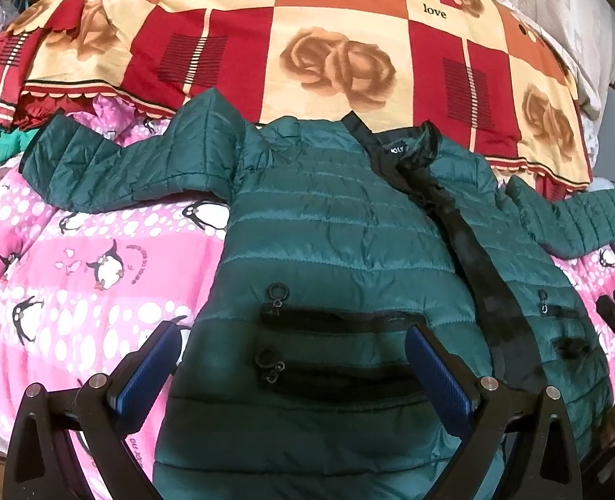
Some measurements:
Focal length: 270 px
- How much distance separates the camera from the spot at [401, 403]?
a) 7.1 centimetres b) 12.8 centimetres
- b
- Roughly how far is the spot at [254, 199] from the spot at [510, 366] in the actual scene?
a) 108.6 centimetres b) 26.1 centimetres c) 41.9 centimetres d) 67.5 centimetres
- b
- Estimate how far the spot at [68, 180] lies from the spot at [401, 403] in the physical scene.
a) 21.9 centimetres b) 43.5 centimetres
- b
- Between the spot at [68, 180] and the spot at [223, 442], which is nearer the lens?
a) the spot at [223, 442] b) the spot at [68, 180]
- a
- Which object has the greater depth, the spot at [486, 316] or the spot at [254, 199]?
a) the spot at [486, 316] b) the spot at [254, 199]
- b
